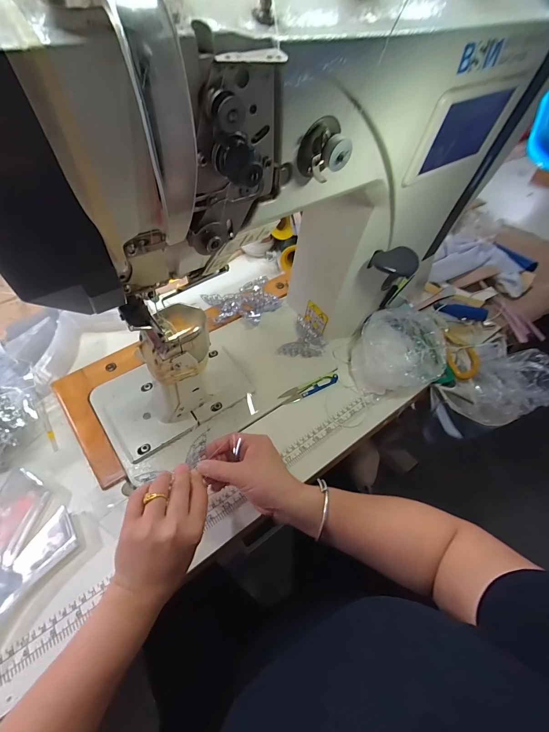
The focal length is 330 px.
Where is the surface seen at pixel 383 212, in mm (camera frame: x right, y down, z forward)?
(126, -176, 379)

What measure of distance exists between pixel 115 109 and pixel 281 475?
12.92 inches

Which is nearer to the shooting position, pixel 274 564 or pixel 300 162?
pixel 300 162

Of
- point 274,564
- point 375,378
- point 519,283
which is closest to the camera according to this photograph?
point 375,378

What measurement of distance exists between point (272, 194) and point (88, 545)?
0.426 m

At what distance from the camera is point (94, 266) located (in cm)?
21.0

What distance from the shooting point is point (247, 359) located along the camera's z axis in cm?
54.4

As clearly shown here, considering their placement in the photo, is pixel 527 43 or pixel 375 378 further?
pixel 375 378

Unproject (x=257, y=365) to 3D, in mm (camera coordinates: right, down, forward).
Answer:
(-27, -1, 540)

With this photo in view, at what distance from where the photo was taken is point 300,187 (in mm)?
262

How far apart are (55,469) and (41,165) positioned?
41.0cm

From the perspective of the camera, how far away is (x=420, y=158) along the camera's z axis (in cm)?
31.4

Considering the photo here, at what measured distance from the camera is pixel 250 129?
0.203 meters

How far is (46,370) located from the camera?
20.18 inches

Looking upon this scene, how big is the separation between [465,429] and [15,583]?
665 millimetres

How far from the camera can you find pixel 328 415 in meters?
0.506

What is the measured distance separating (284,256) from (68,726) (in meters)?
0.684

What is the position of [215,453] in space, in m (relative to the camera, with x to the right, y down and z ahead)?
(-0.070, 0.104, 0.392)

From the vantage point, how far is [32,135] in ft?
0.488

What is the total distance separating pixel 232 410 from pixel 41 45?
1.347 ft

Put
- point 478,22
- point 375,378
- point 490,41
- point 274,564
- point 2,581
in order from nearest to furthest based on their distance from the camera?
1. point 478,22
2. point 490,41
3. point 2,581
4. point 375,378
5. point 274,564

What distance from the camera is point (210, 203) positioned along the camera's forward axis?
222 millimetres

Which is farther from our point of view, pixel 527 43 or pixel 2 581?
pixel 2 581
